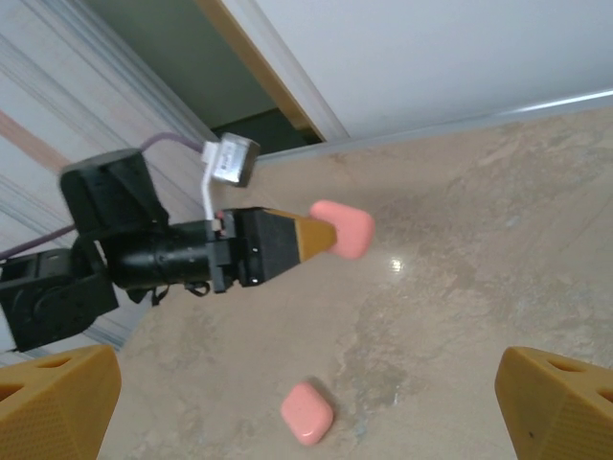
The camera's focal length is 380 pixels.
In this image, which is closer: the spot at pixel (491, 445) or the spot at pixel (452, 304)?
The spot at pixel (491, 445).
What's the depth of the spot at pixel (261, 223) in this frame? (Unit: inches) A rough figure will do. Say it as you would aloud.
Twelve inches.
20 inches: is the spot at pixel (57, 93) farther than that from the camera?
Yes.
